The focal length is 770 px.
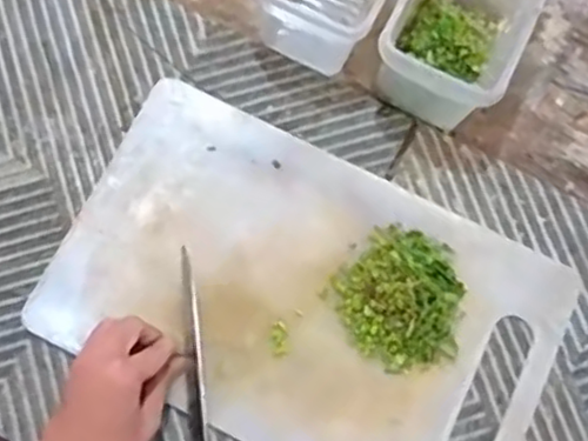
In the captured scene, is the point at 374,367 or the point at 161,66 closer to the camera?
the point at 374,367

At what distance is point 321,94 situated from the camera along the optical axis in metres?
0.689

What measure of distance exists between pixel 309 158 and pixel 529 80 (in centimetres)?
22.1

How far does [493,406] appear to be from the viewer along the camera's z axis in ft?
2.052

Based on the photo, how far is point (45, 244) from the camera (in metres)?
0.626

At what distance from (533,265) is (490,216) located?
0.053 m

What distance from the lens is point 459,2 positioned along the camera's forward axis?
2.395 ft

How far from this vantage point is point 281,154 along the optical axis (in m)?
0.663

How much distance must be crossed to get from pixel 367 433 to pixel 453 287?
0.136 meters

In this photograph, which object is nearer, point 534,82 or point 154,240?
point 154,240

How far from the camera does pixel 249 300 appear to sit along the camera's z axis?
2.048ft

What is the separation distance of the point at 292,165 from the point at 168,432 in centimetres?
24.3

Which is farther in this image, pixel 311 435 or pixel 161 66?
pixel 161 66

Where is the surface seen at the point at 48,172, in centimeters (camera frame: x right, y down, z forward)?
(-20.8, -4.1, 64.3)

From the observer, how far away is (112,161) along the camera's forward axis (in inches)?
25.37

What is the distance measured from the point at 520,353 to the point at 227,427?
244 mm

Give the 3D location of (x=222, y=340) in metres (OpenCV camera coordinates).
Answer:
(-0.057, 0.096, 0.611)

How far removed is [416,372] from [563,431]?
12.4 cm

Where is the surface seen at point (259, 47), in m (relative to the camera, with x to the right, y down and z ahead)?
(-0.032, -0.156, 0.702)

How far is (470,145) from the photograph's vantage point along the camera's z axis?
0.694m

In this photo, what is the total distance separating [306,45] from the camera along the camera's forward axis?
69.6 cm
